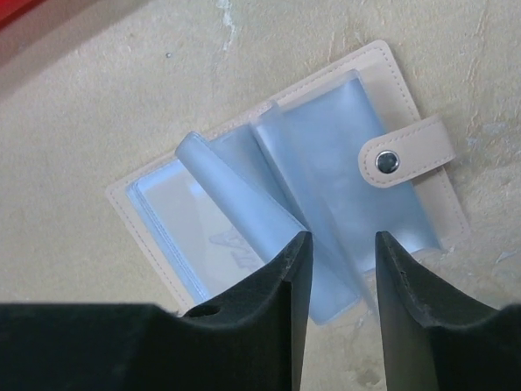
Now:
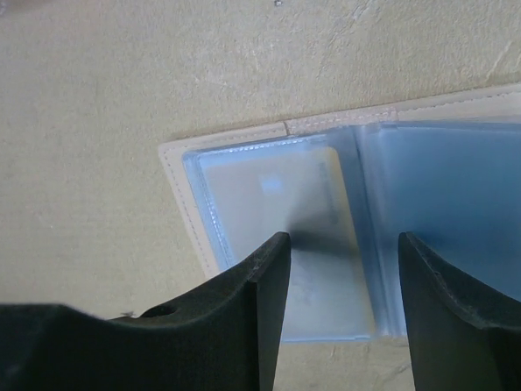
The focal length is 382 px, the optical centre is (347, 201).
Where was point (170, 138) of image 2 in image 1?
[114, 182]
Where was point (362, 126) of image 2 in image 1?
[253, 121]
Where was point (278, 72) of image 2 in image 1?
[183, 103]
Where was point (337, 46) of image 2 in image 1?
[219, 72]
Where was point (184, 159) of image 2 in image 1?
[127, 191]
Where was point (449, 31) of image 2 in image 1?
[291, 38]
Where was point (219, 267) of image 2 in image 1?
[184, 284]
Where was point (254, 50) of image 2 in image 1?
[161, 93]
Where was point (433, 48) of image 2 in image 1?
[285, 53]
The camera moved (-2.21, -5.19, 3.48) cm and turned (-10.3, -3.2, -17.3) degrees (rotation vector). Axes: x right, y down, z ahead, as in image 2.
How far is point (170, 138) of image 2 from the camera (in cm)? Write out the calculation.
In image 1: (114, 182)
Lens distortion: small
With the camera's turn undone = (114, 182) rotated by (10.3, 3.2, 17.3) degrees = (160, 48)
Parallax in y = 48 − 138 = -90 px
Pixels from centre = 48 − 201 = -153 px
Depth = (focal length × move down − pixels from centre × move ahead) ÷ parallax = (382 × (-5.19) − (-153) × 3.48) ÷ (-90) = (-1982.58 − (-532.44)) ÷ (-90) = -1450.14 ÷ (-90) = 16.1 cm
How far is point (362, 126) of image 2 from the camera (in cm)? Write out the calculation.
In image 1: (253, 121)
Lens distortion: small
With the camera's turn undone = (253, 121) rotated by (10.3, 3.2, 17.3) degrees = (310, 25)
Parallax in y = 25 − 126 = -101 px
Pixels from centre = 25 − 201 = -176 px
Depth = (focal length × move down − pixels from centre × move ahead) ÷ parallax = (382 × (-5.19) − (-176) × 3.48) ÷ (-101) = (-1982.58 − (-612.48)) ÷ (-101) = -1370.1 ÷ (-101) = 13.6 cm
